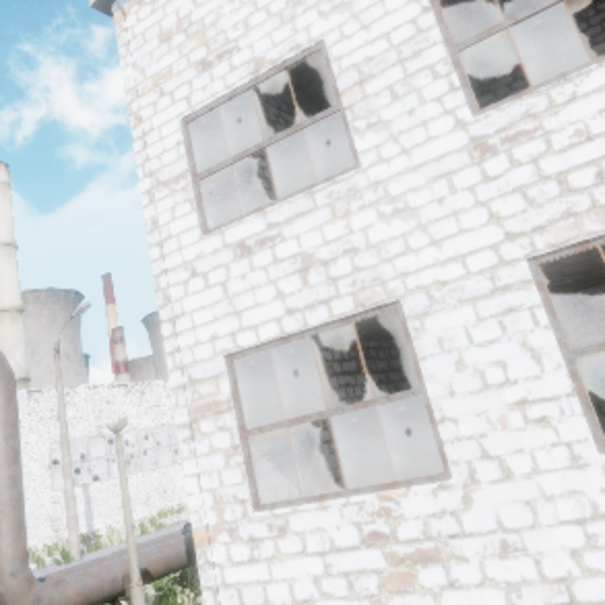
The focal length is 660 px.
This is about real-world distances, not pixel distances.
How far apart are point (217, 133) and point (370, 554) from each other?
8257mm

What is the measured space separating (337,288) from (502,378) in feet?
7.69

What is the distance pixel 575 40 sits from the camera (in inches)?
644

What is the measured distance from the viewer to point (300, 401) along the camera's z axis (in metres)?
13.0

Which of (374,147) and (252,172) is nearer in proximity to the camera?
(374,147)

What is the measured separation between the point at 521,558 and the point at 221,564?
4.06m

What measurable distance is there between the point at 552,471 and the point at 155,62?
8.63 metres

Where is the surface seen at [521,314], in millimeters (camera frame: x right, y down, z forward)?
(2462, 62, 7876)

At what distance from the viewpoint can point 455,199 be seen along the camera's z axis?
8279 mm

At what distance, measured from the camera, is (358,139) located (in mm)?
8981

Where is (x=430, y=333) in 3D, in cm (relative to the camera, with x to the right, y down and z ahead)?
(153, 30, 841)

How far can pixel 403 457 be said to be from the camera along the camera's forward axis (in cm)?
1609

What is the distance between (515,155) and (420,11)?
2.45m

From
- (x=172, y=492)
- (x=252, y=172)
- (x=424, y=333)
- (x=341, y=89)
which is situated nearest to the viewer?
(x=424, y=333)

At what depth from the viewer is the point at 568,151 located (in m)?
7.62

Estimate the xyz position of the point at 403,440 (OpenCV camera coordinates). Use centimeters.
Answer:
(227, 300, 1636)

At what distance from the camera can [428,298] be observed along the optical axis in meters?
8.43

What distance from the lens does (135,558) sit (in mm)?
9192

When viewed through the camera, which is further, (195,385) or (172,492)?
(172,492)

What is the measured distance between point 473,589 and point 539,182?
15.0 ft

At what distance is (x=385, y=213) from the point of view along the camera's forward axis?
28.7 feet

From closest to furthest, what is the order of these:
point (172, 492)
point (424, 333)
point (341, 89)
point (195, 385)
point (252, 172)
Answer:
point (424, 333), point (341, 89), point (195, 385), point (252, 172), point (172, 492)

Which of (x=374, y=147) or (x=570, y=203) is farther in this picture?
(x=374, y=147)
